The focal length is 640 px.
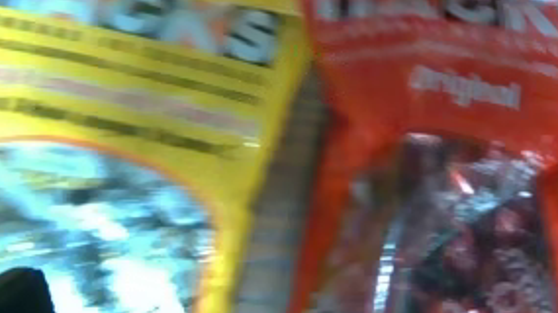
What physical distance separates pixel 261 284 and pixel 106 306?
0.162 ft

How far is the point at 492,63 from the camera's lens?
0.544ft

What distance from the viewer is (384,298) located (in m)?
0.176

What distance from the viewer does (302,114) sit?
21.3 cm

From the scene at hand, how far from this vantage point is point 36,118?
0.603 feet

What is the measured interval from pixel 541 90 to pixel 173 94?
0.339ft

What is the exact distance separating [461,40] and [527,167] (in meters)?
0.039

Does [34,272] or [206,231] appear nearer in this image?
[34,272]

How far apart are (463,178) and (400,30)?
0.044 meters

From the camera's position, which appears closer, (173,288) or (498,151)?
(498,151)

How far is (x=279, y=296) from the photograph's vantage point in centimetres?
21.2

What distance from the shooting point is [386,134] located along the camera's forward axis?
173 millimetres

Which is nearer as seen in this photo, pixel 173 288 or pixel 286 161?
pixel 173 288

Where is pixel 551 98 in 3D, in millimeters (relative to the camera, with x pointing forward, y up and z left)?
(167, 16, -75)

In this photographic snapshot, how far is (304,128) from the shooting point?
21.3cm

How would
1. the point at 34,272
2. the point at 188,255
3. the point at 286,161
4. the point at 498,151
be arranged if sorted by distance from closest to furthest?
the point at 34,272, the point at 498,151, the point at 188,255, the point at 286,161

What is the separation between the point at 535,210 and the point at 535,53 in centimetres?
4.3

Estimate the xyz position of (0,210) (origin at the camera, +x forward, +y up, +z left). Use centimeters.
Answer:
(18.4, -1.4, 7.4)

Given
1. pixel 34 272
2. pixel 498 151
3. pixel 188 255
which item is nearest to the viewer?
pixel 34 272

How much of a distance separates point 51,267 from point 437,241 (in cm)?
10.4

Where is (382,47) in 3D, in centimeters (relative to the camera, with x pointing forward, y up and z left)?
(17.2, 3.0, -2.9)

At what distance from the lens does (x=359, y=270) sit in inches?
7.02

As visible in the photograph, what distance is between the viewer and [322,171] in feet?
0.656
